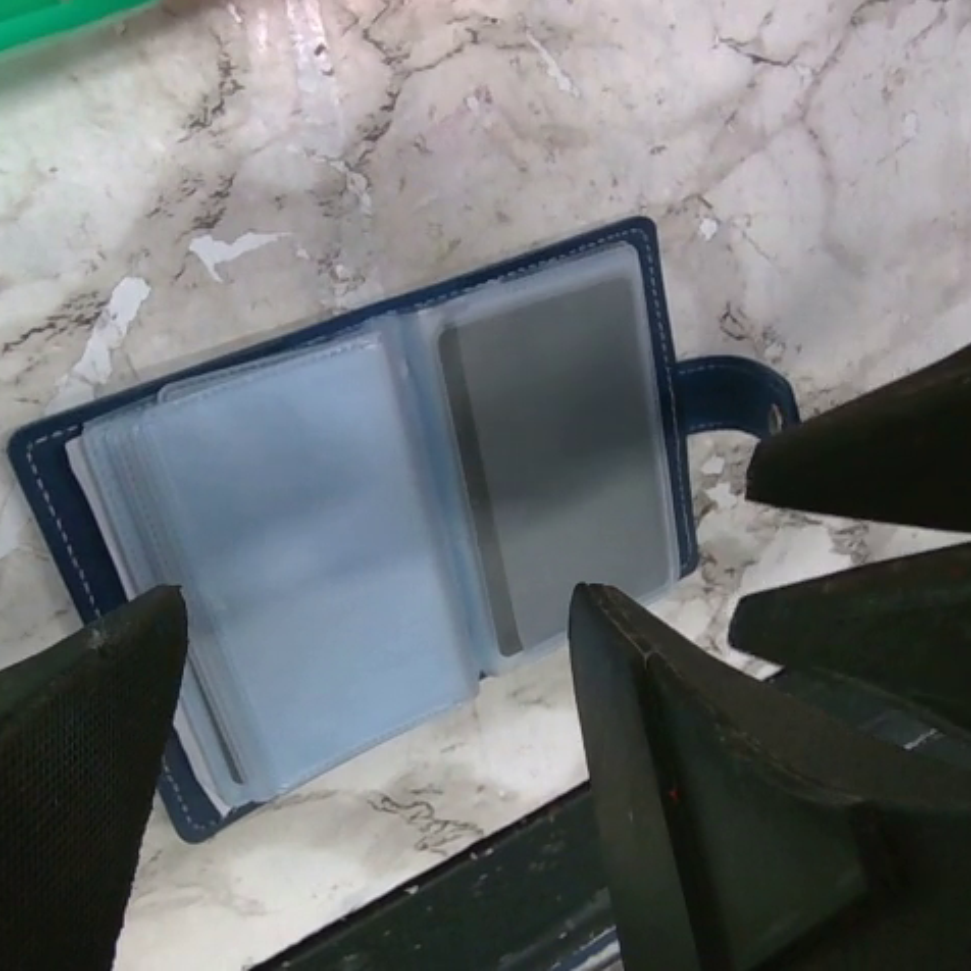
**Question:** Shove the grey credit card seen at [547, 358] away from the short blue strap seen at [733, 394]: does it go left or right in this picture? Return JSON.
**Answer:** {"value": "left"}

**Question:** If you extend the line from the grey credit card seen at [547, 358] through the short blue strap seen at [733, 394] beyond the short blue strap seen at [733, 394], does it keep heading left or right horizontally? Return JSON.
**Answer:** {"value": "right"}

